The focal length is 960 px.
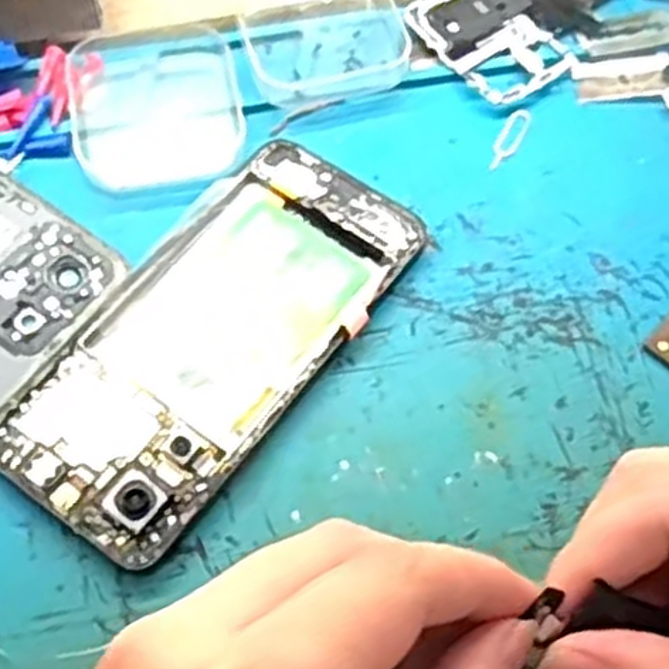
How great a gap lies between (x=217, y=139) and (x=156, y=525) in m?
0.16

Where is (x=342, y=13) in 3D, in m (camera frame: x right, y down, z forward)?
(0.003, -0.133, 0.403)

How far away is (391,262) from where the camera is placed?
343 millimetres

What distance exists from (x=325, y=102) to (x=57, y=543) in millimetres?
197

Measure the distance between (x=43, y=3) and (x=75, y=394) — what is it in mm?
171

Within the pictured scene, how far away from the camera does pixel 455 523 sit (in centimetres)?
30.4

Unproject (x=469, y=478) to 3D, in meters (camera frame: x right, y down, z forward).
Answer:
(0.044, 0.047, 0.310)

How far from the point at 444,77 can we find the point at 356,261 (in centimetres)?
9.6

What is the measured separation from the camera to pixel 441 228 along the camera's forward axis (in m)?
0.36

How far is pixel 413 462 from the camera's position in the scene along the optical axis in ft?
1.02

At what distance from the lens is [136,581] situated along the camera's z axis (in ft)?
0.96

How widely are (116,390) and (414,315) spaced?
10.6cm

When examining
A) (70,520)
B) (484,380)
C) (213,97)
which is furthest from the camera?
(213,97)

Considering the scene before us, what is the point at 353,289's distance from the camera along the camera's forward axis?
338mm

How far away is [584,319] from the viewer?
1.116ft

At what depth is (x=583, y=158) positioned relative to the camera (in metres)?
0.38

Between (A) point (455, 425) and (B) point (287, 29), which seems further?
(B) point (287, 29)

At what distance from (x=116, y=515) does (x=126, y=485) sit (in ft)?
0.03

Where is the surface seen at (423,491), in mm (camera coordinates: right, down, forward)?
(28, 50, 308)

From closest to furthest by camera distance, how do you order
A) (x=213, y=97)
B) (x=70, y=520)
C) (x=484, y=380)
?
(x=70, y=520), (x=484, y=380), (x=213, y=97)

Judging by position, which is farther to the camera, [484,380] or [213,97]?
[213,97]

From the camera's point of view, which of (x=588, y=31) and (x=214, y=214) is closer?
(x=214, y=214)

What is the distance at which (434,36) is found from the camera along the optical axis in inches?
15.60
